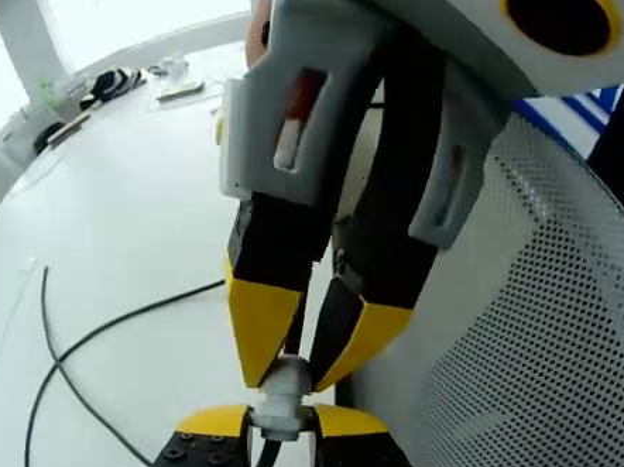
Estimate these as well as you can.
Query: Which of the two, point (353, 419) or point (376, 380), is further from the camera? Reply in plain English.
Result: point (376, 380)
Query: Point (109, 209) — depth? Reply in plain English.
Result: 462 millimeters or so.
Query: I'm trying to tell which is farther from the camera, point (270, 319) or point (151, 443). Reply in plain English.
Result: Point (151, 443) is more distant.
